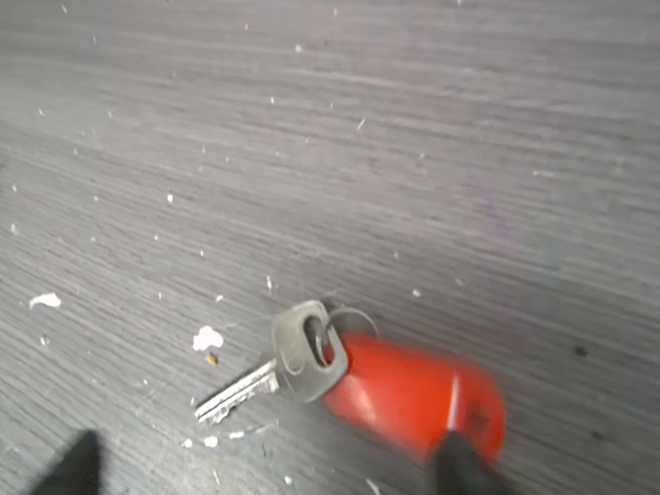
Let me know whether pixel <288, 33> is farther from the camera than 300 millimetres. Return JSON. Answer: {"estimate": false}
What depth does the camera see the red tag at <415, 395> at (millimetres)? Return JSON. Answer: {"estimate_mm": 129}
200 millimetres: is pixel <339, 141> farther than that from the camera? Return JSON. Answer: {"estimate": false}
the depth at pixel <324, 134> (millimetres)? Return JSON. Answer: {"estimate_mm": 153}
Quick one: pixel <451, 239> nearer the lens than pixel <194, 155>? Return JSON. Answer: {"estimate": true}
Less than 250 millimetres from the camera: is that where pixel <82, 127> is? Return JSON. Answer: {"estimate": true}
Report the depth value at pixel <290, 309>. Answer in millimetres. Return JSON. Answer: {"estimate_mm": 148}
